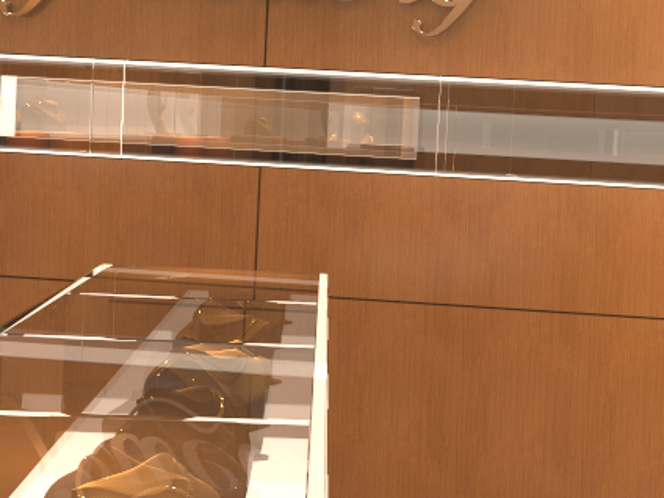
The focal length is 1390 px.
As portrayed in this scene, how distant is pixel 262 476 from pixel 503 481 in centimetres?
416

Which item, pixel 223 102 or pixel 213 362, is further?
pixel 223 102

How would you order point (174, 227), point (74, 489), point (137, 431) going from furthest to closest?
point (174, 227)
point (137, 431)
point (74, 489)

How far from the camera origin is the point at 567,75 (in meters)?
5.44

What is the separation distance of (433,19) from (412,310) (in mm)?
1174

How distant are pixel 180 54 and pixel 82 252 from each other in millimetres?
918

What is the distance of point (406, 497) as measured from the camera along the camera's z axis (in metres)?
5.68

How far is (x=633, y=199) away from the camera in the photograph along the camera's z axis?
5.43 meters

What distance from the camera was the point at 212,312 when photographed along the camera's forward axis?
9.56 ft

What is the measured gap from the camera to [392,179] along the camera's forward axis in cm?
560

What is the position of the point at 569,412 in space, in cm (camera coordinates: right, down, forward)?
(95, 66, 554)

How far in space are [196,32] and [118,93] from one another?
412mm

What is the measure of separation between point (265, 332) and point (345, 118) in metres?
3.04

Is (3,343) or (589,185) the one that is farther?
(589,185)

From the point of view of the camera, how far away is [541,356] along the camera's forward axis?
5541mm

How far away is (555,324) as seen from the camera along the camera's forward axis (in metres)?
5.52

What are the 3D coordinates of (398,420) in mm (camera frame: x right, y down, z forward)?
(273, 697, 5666)

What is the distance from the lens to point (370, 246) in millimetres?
5635

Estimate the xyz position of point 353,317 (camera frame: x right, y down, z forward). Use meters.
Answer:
(0.09, 0.28, 5.67)

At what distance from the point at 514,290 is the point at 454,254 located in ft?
0.92

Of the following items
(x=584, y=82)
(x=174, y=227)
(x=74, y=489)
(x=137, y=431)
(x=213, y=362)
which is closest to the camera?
(x=74, y=489)

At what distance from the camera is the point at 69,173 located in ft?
19.2

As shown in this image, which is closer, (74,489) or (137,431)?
(74,489)
